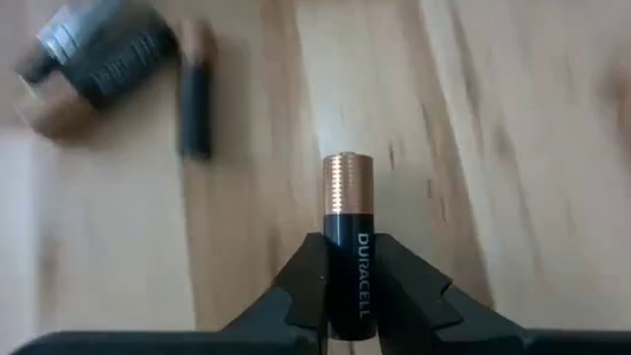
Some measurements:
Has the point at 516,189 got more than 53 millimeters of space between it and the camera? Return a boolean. true
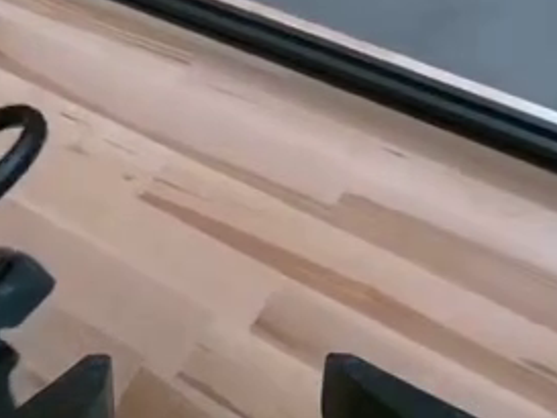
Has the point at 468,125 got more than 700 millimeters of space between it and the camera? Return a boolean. false
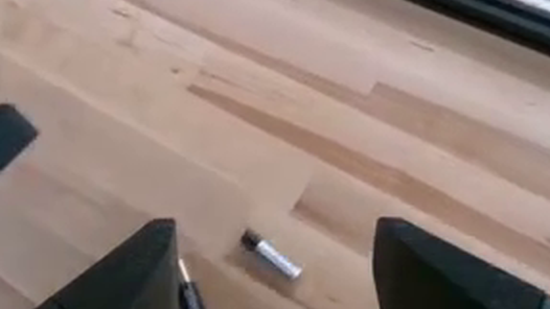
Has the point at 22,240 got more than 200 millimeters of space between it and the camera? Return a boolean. true
